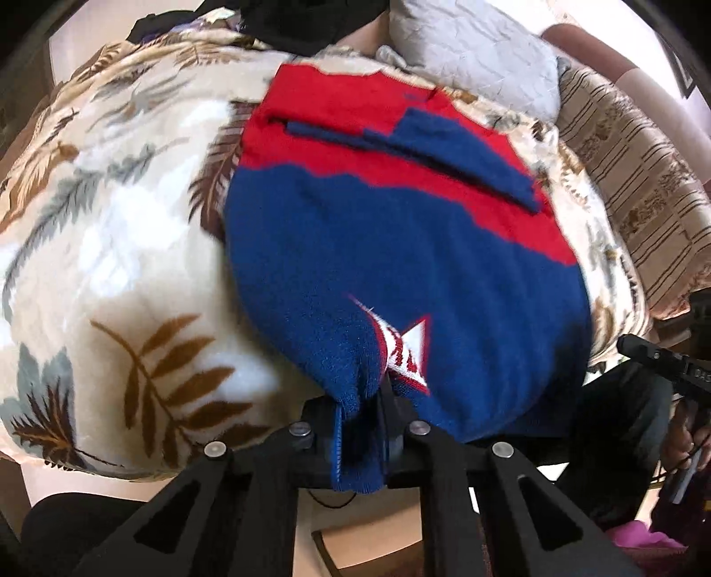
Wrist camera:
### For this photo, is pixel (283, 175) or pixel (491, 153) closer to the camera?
pixel (283, 175)

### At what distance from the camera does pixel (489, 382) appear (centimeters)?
17 centimetres

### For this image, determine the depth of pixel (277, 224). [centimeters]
16 centimetres

